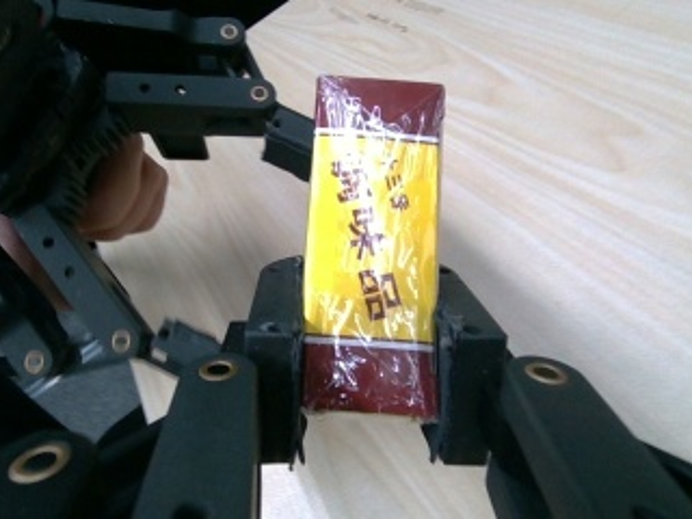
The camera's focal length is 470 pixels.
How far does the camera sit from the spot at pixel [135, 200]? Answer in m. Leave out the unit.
0.170
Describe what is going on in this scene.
A black gripper holds a shiny, plastic-wrapped package above a pale wood-grain surface. Another black jointed mechanism is at the left, with part of a person's hand beside it.
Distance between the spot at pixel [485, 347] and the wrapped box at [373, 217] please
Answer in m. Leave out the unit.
0.031
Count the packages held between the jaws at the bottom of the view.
There is one package held between the jaws.
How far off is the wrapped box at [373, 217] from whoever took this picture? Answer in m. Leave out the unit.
0.091
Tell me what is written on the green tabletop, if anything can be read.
The tabletop isn't green; it's pale wood-grain.
